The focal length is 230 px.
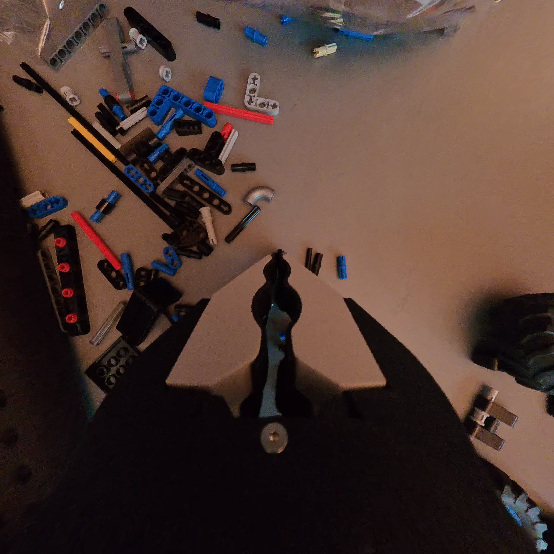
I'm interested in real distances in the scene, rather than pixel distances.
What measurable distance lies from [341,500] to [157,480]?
34 mm

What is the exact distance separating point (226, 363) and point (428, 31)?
9.98 inches

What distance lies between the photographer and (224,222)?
6.26 inches

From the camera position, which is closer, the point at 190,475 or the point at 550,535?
the point at 190,475

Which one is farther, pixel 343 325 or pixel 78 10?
pixel 78 10

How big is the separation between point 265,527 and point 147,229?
16.5 cm

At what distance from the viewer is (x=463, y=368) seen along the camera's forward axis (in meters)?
0.16

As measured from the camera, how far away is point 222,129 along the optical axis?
6.20 inches

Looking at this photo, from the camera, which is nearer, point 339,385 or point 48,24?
point 339,385

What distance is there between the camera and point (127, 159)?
0.15m

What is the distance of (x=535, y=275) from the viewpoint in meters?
0.16

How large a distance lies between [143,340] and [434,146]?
237mm

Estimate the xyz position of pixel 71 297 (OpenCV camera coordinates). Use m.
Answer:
(-0.129, 0.013, 0.147)

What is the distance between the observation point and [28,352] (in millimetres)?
134

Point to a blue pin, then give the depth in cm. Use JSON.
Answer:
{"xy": [341, 267], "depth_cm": 15.2}

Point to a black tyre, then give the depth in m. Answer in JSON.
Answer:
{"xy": [521, 338], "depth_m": 0.128}

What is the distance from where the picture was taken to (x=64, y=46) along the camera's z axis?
161mm

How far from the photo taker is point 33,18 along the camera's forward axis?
16.1 cm

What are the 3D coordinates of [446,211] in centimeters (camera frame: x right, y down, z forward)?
(11.7, -4.5, 16.1)
